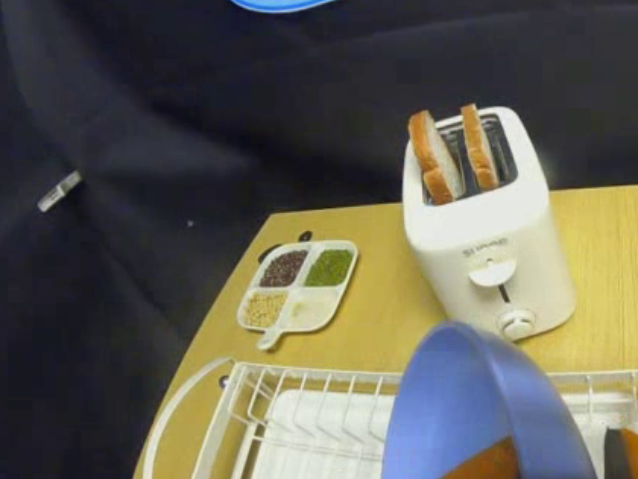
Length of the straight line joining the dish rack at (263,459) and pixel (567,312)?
Close to 35.6 centimeters.
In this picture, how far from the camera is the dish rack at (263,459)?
About 47.1 centimeters from the camera.
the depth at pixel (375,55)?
The depth is 59.8 centimeters.
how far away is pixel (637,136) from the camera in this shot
Around 53.7 centimeters.
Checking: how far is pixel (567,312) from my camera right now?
Approximately 41.8 centimeters.
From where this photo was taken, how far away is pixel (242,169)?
It's about 84.2 centimeters away.
